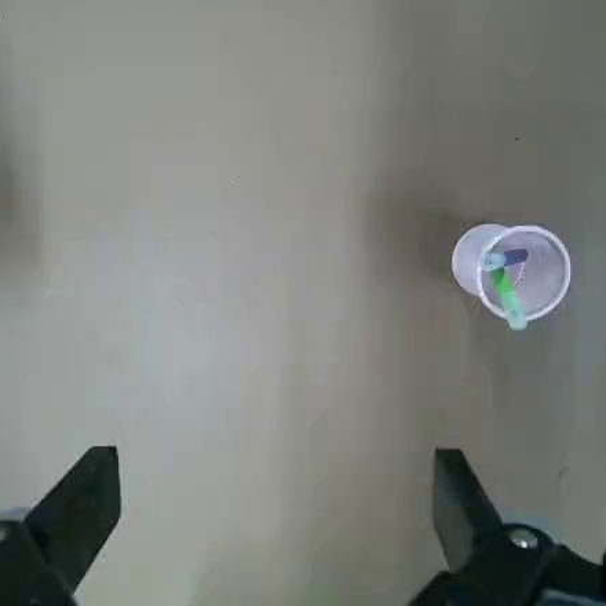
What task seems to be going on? Possibly putting pens in a cup or taking them out
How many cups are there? One cup
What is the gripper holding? The gripper isn't holding anything.
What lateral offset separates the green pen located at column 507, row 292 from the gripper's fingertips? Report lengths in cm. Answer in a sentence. The off-center distance of the green pen located at column 507, row 292 from the gripper centerline is 19.4 centimeters to the right.
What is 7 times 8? 56
